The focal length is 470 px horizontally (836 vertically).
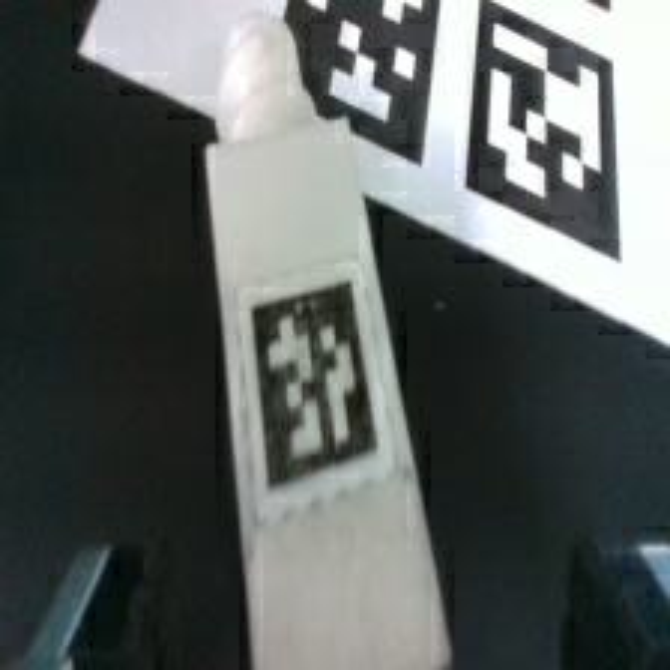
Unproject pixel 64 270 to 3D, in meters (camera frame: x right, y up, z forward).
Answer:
(-0.067, 0.008, 0.115)

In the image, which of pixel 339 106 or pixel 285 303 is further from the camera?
pixel 339 106

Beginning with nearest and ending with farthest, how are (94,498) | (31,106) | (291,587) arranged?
(291,587) < (94,498) < (31,106)

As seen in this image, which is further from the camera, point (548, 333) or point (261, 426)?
point (548, 333)

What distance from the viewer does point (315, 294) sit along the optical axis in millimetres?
87

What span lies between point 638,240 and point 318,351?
11.0cm

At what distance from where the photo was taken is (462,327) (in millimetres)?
126

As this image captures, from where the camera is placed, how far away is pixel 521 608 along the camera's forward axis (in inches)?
4.28

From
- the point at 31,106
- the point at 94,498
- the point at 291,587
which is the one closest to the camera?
the point at 291,587

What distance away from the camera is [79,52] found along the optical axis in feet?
0.435

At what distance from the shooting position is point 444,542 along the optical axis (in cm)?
11.0

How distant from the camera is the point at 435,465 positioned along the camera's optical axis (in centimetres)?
11.5

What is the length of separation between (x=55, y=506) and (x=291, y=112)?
0.229 ft

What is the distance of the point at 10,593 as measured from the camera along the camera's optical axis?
0.312 feet

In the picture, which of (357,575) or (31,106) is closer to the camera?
(357,575)

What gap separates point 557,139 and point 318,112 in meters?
0.075

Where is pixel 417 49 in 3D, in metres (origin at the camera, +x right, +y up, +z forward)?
(0.024, 0.050, 0.150)

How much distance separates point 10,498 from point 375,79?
0.111 meters

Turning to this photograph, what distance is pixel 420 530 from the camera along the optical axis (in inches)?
3.01

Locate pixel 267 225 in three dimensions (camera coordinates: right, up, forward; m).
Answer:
(-0.014, 0.011, 0.091)

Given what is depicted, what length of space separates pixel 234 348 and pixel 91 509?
44mm

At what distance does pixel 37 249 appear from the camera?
0.116 m

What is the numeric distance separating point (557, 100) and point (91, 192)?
139mm
